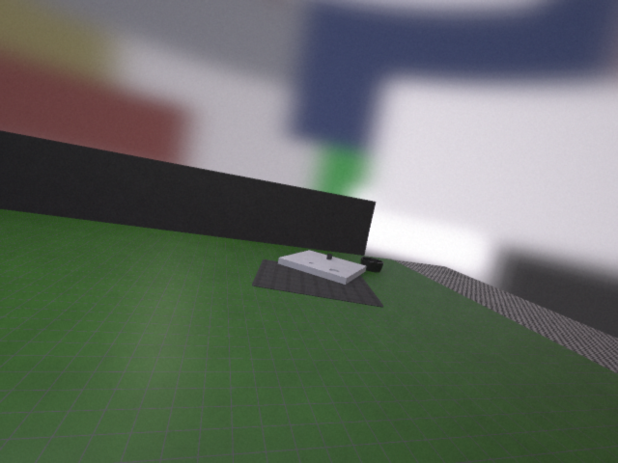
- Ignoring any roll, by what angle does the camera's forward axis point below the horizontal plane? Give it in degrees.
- about 8 degrees
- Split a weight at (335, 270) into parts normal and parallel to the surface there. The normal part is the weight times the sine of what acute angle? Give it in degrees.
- about 87 degrees
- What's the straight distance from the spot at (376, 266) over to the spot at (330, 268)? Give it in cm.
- about 19.7 centimetres
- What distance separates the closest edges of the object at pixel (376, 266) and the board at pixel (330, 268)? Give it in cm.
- about 1.9 centimetres
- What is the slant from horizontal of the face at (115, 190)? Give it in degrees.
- about 90 degrees
